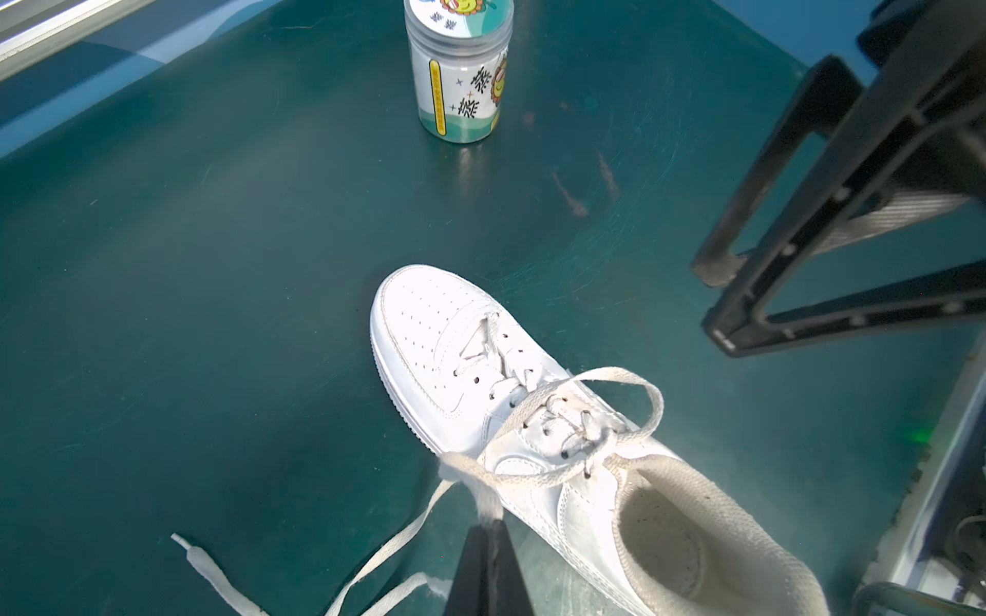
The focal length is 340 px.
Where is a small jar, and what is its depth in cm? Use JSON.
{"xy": [460, 33], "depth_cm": 24.2}
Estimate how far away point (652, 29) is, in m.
0.39
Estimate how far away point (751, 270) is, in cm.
9.8
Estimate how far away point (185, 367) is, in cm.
25.2
